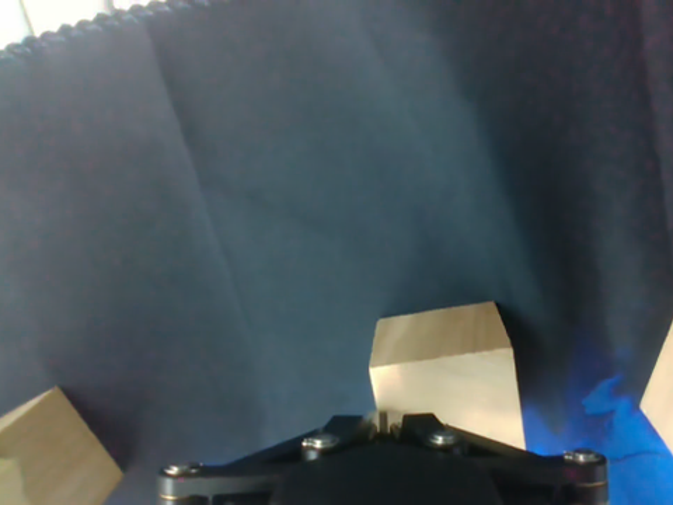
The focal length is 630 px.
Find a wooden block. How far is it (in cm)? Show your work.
Position in the image: (442, 365)
Edges: (375, 393), (515, 374)
Apparent span = √((515 - 375)² + (393 - 374)²) = 141 px
Real span ≈ 5.8 cm
Depth = focal length · real span / apparent span = 630 · 5.8 / 141 = 25.9 cm
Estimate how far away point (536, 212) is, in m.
0.30
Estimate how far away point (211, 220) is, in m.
0.31
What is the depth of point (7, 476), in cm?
26.7
